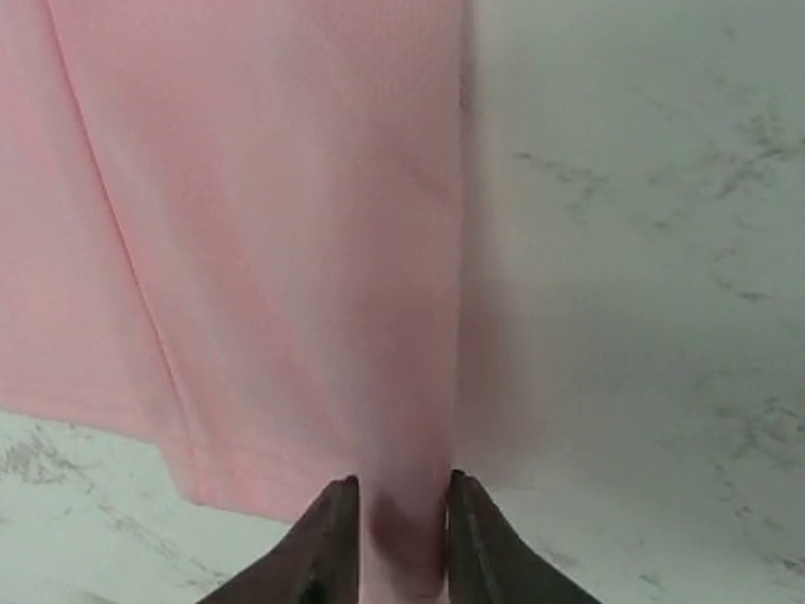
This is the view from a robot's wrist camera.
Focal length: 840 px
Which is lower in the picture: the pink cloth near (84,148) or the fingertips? the fingertips
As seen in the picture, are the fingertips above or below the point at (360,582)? above
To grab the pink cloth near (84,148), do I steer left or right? left
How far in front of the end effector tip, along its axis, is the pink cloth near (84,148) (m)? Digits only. 0.084
